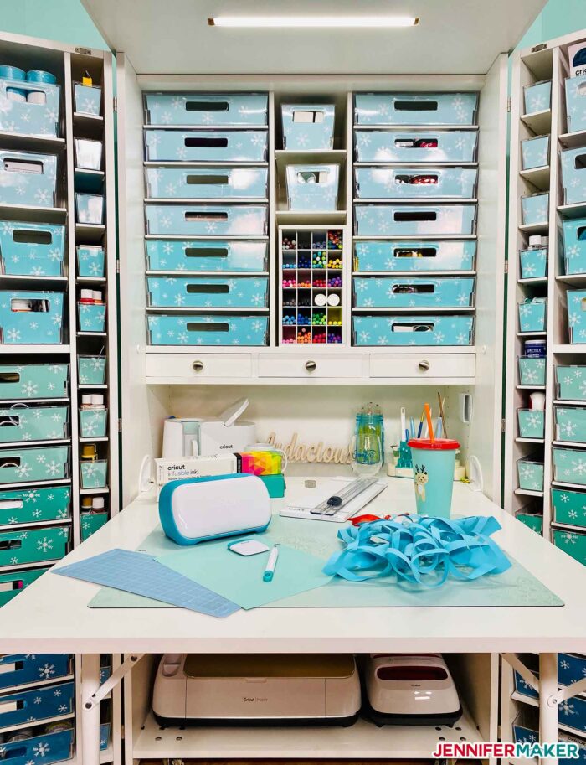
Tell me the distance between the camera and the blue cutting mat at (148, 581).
approx. 1.16 m
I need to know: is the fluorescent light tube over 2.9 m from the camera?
no
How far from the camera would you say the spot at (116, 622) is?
approx. 1.03 m
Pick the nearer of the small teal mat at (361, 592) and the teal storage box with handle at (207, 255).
the small teal mat
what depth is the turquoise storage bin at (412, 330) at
approx. 1.83 m
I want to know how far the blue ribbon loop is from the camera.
approx. 1.16 m
